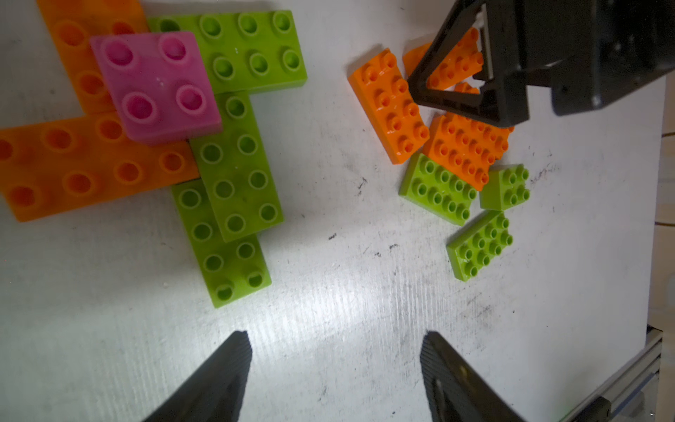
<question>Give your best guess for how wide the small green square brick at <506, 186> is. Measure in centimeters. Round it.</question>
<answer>3 centimeters</answer>
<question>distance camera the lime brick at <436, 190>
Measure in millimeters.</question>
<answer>178 millimeters</answer>
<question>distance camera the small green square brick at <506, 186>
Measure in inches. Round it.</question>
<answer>8 inches</answer>
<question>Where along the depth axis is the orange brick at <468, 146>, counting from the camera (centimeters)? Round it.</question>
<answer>19 centimeters</answer>
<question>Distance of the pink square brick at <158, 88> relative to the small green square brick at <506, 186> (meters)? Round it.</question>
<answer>0.23 meters</answer>
